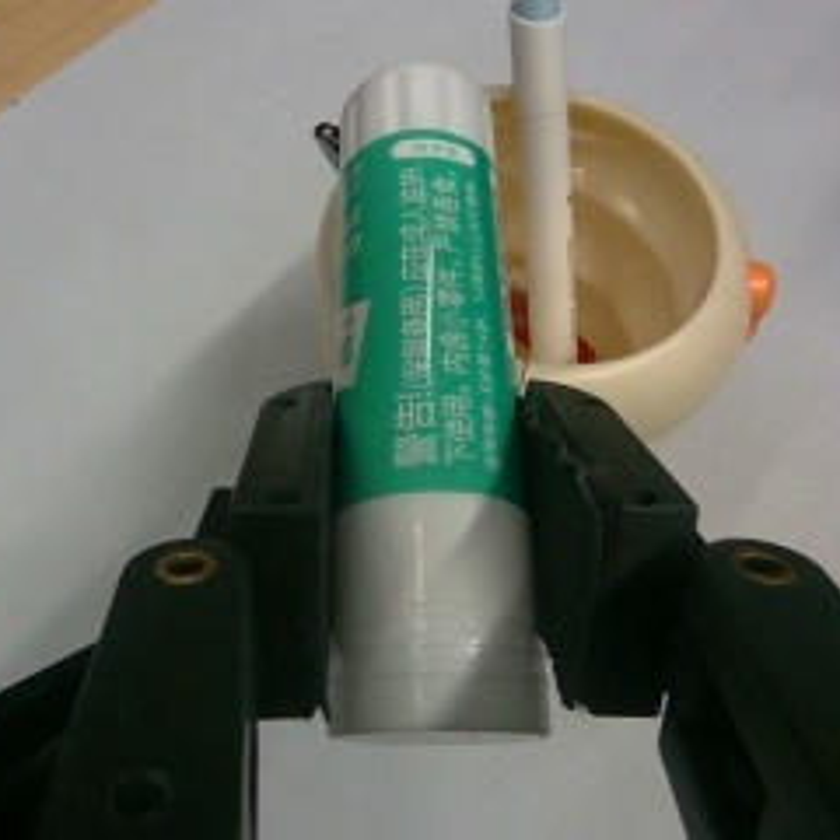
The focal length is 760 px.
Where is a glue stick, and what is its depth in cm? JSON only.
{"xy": [428, 369], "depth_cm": 9.7}
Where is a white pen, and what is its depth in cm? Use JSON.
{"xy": [537, 173], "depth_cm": 18.3}
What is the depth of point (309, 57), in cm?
33.0
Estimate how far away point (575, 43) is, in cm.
33.7
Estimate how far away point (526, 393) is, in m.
0.10
